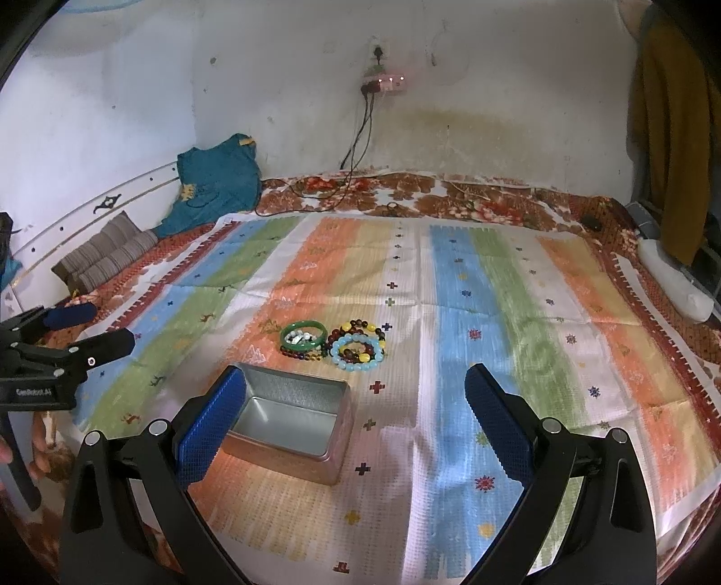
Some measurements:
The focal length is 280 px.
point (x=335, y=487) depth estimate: 9 in.
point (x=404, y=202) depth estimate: 35 in.
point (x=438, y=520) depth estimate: 7 in.
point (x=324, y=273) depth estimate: 23 in.
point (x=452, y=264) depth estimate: 23 in.
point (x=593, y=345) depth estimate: 14 in.
